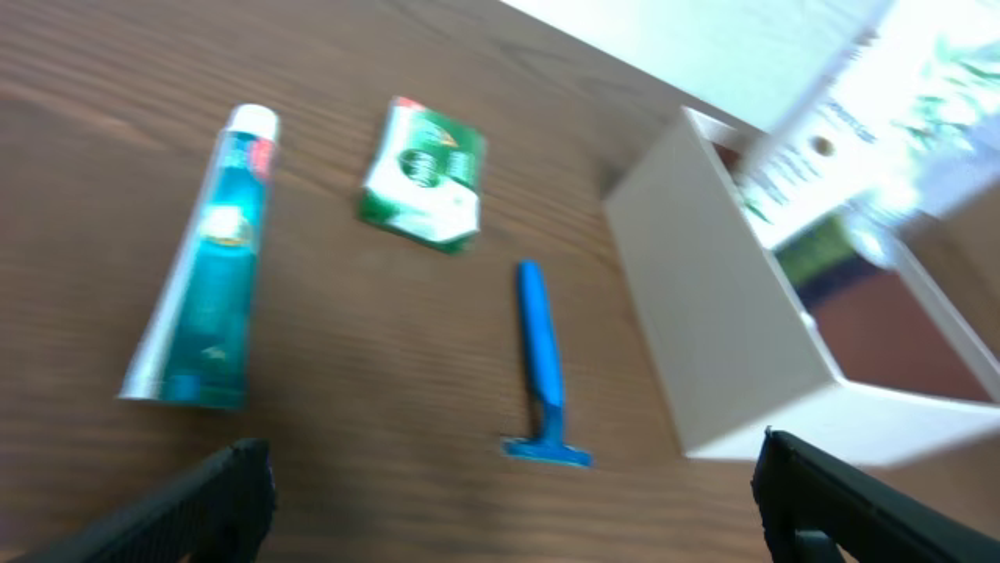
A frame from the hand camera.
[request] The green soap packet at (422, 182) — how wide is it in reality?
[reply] That'd be about 5.6 cm.
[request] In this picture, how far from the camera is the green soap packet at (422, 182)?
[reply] 25.5 cm.
